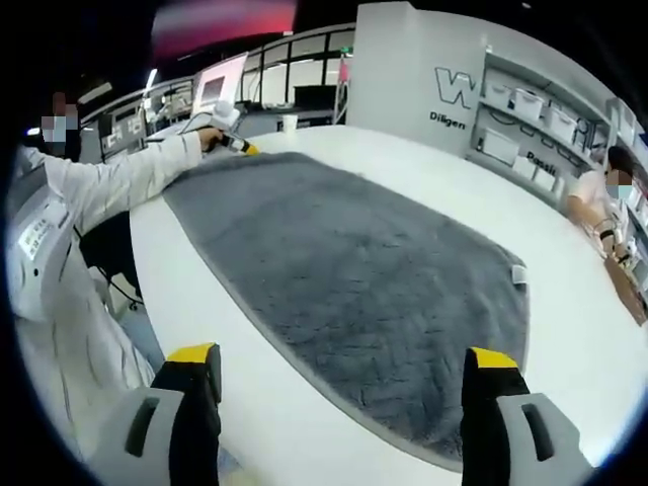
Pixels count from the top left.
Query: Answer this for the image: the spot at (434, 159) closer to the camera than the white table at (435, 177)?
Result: no
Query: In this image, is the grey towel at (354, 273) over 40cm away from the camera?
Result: no
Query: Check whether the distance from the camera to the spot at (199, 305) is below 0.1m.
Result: no
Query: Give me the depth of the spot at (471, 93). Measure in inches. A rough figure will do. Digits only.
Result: 63
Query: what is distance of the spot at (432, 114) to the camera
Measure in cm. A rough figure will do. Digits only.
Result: 206
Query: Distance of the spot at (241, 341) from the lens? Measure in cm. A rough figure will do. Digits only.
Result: 15
